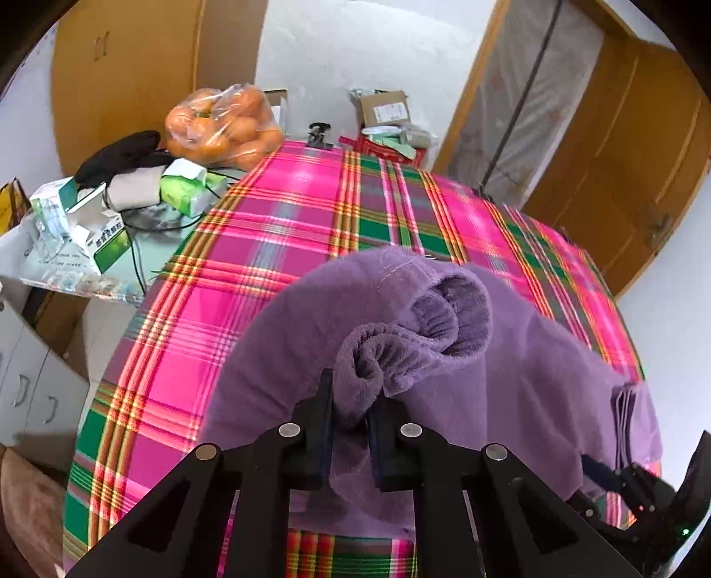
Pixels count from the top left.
Checking the spot at (487,168) against the spot at (276,200), the one with less depth is the spot at (276,200).
The spot at (402,450) has a depth from the camera of 7.2 cm.
The spot at (322,186) is at a depth of 35.2 cm.
From the camera's viewpoint, the closer of the spot at (301,456) and the spot at (571,286) is the spot at (301,456).
Measured point to point, the spot at (301,456) and the spot at (487,168) are 185.4 cm apart.
The scene depth at the spot at (397,209) is 35.1 cm.
